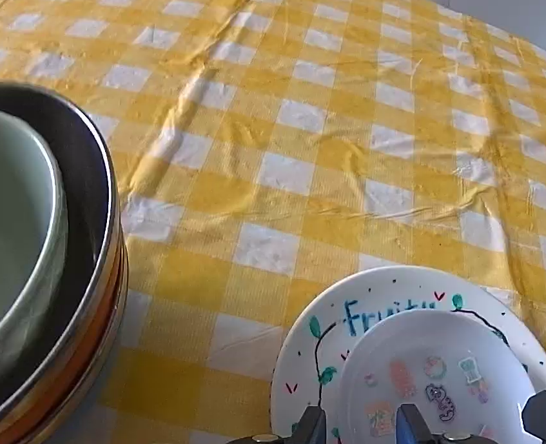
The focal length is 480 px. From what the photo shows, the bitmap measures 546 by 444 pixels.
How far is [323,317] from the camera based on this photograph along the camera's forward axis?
20.6cm

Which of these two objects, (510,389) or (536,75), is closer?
(510,389)

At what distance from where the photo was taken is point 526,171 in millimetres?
339

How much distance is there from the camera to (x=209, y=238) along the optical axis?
0.248 metres

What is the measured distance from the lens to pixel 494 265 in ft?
0.890

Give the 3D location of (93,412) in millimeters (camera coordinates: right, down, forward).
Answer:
(-79, 76, 183)

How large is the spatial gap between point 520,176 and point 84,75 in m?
0.331

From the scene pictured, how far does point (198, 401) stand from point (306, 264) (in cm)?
9.0

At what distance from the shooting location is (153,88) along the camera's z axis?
0.316 metres

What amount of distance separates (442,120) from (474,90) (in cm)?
7.4

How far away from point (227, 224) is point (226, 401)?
9.4 centimetres

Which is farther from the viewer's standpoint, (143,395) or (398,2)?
(398,2)

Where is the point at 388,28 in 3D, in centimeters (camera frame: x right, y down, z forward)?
(10.3, -19.3, 43.5)

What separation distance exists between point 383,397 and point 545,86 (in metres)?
0.420

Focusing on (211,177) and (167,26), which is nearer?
(211,177)

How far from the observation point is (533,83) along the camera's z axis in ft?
1.448

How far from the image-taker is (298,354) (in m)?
0.193

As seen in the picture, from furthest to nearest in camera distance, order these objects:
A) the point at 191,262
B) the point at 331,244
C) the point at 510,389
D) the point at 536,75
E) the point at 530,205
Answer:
the point at 536,75 → the point at 530,205 → the point at 331,244 → the point at 191,262 → the point at 510,389

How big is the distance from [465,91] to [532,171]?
9.6cm

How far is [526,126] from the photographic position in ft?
1.247

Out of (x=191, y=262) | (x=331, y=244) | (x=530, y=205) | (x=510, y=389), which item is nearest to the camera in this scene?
(x=510, y=389)

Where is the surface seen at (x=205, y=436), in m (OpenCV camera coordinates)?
(-0.031, 0.087, 0.186)

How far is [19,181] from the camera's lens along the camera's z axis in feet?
0.490
